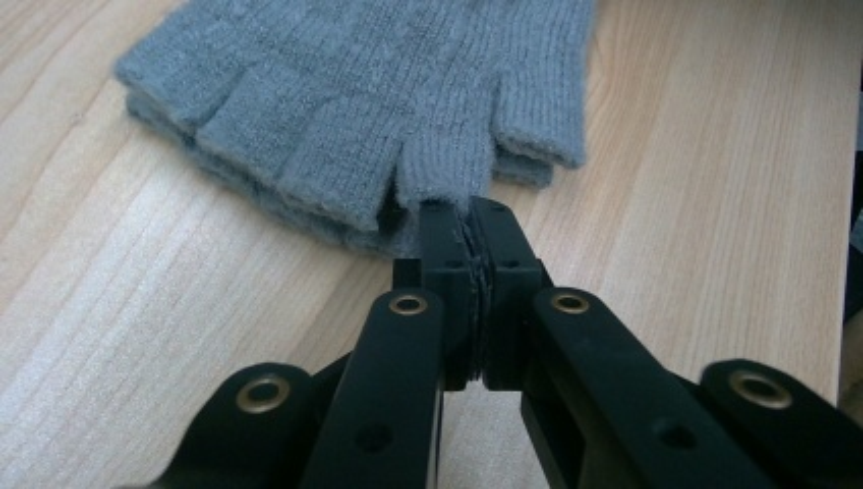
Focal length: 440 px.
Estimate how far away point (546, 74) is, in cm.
13.2
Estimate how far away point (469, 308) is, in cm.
8.1
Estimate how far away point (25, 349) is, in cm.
9.9
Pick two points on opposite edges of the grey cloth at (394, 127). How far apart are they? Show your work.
Real size ≈ 12.0 cm
Edge pixels: (153, 127), (583, 127)
Size in pixels = 583 - 153 = 430 px
